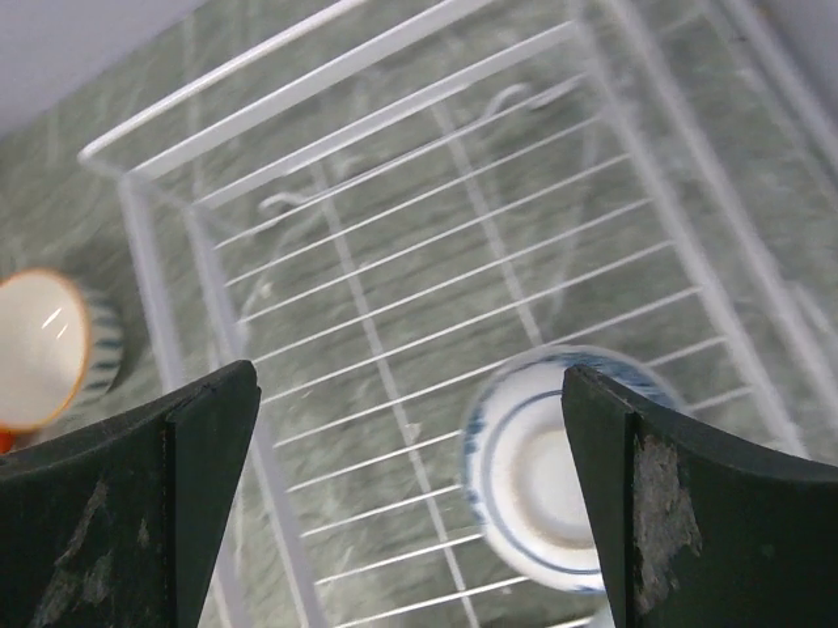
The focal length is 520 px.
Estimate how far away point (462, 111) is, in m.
0.348
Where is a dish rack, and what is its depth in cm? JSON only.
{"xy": [447, 199], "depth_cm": 34.3}
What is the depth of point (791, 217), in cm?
28.6
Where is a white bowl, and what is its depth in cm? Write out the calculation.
Position in the image: (59, 326)
Endpoints: (61, 275), (61, 415)
Apparent size = 415 − 275 = 140 px
Physical size ≈ 9.7 cm
Distance = focal length × physical size ÷ apparent size = 520 × 9.7 ÷ 140 = 36.0 cm
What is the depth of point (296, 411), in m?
0.352
